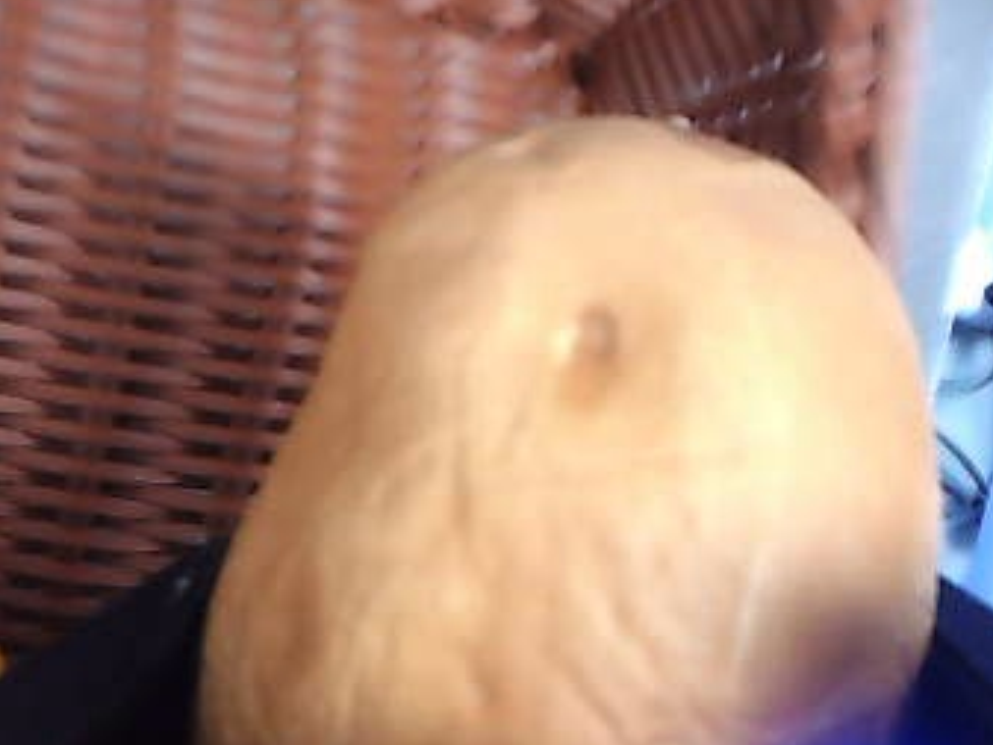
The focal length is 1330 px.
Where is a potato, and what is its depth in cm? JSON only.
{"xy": [576, 602], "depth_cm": 9.3}
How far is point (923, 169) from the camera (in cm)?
36.3
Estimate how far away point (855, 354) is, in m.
0.10
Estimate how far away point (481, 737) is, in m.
0.09
